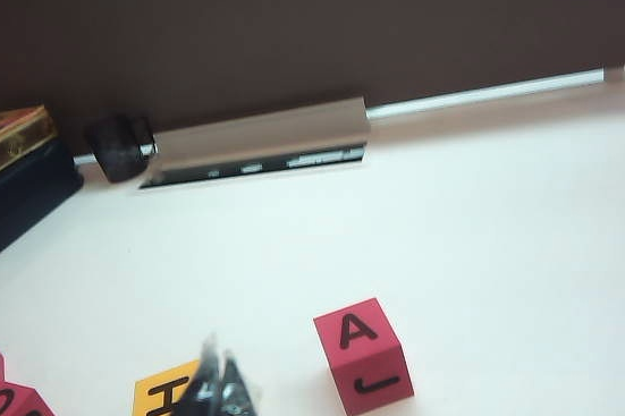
Q: To give the red block @ <361, 346> more sideways clearance from the H-topped yellow block @ <157, 392>, which way should the red block @ <361, 346> be slid in the image, left or right? Format: JSON
A: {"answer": "right"}
Q: A tray lid slides in from the camera's right side. Which is hidden first: the red block @ <361, 346> or the H-topped yellow block @ <157, 392>? Format: JSON
A: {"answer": "the red block"}
